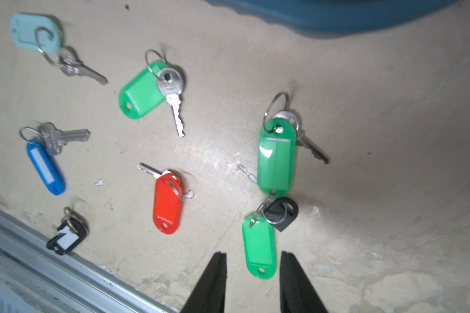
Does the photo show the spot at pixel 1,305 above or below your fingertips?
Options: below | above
below
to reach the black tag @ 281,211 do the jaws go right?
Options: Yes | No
Yes
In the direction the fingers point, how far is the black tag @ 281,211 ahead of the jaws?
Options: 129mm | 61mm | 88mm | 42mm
42mm
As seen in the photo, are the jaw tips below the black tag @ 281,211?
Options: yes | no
yes
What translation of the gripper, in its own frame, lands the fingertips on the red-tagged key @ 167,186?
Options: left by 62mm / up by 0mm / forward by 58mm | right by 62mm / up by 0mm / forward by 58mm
left by 62mm / up by 0mm / forward by 58mm
